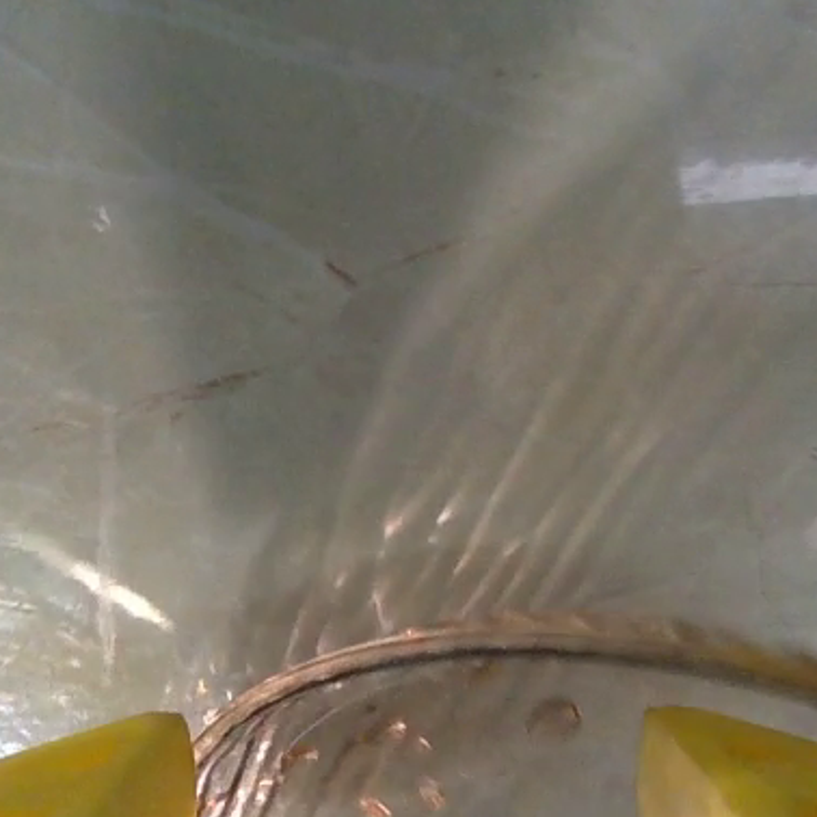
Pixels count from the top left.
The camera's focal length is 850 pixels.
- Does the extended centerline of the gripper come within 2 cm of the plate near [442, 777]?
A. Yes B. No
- A.
